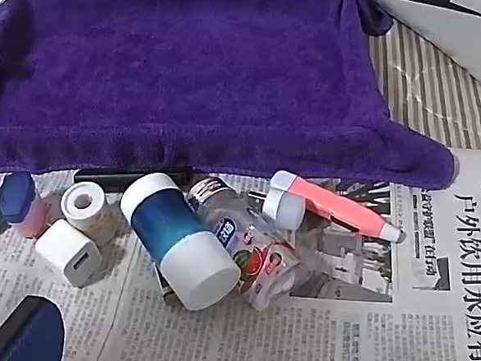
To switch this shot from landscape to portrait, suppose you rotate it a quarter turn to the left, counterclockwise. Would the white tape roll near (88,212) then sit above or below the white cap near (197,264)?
Below.
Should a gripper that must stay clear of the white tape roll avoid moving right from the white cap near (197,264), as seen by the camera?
No.
